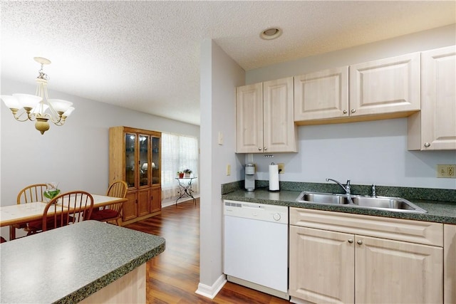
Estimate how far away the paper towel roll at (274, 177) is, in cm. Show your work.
Edge pixels: (274, 163), (274, 191)
Real span ≈ 29.9 cm
Span in pixels = 191 - 163 = 28 px
Focal length ≈ 200 px
Depth = focal length · real span / span in pixels = 200 · 29.9 / 28 = 213.6 cm
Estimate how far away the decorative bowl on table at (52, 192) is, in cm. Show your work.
Edge pixels: (43, 195), (57, 186)
Real span ≈ 20.2 cm
Span in pixels = √((57 - 43)² + (195 - 186)²) = 17 px
Depth = focal length · real span / span in pixels = 200 · 20.2 / 17 = 237.6 cm
